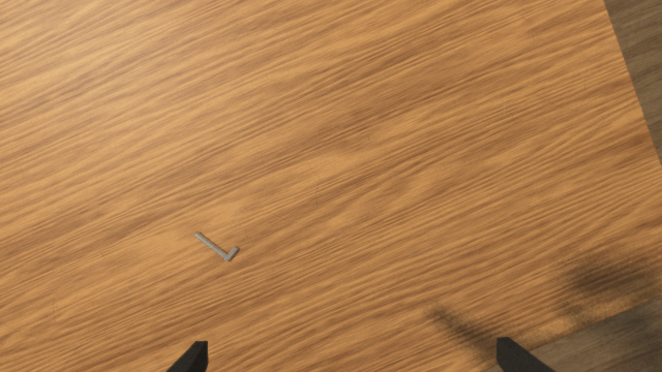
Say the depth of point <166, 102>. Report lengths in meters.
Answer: 0.339
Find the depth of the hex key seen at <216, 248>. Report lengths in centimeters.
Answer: 34.8
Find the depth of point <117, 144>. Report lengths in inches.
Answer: 13.4
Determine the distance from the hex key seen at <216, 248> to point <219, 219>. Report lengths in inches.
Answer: 0.9
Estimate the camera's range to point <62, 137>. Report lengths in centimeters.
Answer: 34.0
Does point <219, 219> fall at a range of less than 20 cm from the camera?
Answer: no
